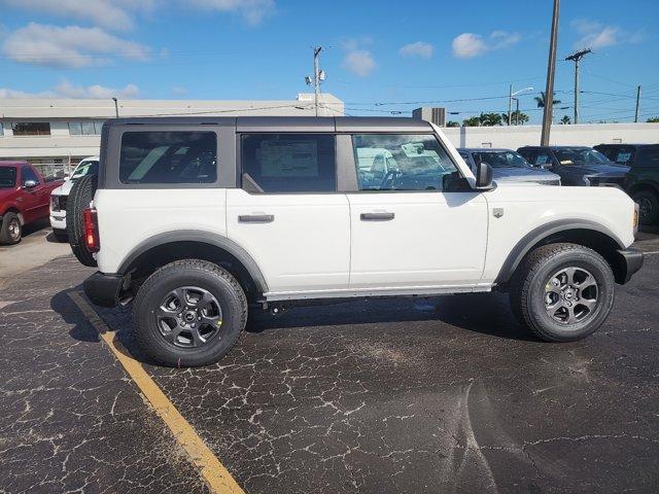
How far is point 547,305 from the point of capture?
416cm

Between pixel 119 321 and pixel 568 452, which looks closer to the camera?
pixel 568 452

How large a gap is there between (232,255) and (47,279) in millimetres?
4624

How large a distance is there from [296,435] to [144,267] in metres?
2.01

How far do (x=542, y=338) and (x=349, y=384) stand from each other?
1853mm

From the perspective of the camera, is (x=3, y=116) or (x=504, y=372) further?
(x=3, y=116)

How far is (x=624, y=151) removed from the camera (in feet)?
51.9

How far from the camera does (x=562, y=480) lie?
248cm

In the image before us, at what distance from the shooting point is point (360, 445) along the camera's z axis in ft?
9.21

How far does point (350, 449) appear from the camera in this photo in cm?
277

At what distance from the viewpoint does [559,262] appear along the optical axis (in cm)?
405

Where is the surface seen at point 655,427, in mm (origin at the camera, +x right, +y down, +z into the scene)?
(2018, 1119, 2924)

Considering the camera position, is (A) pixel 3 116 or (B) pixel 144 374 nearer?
(B) pixel 144 374

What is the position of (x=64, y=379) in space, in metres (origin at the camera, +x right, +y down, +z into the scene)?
(-2.08, 1.04, 3.71)

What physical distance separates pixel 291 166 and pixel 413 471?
244 cm

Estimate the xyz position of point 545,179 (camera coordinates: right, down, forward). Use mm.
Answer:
(4796, -1499, 10500)

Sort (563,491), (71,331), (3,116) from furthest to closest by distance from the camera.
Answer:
(3,116) > (71,331) > (563,491)

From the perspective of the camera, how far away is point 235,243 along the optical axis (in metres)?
3.72

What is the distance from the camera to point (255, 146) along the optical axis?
12.6 feet

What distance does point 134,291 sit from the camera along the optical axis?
13.3 feet

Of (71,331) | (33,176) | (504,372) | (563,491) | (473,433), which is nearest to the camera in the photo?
(563,491)

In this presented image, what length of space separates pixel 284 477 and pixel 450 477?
885 millimetres

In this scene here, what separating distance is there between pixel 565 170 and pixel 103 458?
43.3 feet
